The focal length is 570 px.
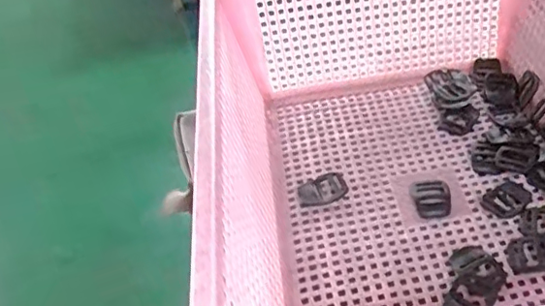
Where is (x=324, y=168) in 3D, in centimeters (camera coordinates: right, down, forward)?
(4.6, 1.3, 49.1)

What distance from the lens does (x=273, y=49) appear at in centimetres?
55.8

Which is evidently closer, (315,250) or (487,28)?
(315,250)

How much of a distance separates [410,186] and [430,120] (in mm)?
90

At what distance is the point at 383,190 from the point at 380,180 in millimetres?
12

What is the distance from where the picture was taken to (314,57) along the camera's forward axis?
0.561 m

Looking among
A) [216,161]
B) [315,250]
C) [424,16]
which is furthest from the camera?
[424,16]

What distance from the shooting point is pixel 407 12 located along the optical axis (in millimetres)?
543

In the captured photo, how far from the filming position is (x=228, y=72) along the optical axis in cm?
44.1

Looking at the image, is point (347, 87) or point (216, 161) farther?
point (347, 87)

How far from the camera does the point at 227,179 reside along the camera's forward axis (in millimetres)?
343

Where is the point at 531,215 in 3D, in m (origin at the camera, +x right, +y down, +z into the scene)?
(0.197, 0.047, 0.408)

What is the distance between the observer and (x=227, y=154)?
367 mm

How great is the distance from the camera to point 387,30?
1.810 feet

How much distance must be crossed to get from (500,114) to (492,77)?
5.4 centimetres

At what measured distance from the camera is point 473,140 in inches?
18.92

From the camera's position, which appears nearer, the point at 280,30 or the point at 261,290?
the point at 261,290

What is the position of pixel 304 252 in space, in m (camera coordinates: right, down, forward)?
(0.025, 0.074, 0.424)

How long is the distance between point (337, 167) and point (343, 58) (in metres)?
0.132

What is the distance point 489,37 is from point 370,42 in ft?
0.396

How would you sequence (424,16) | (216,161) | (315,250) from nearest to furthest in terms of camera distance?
1. (216,161)
2. (315,250)
3. (424,16)

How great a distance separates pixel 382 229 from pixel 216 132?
0.515ft

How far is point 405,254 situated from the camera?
0.406 meters
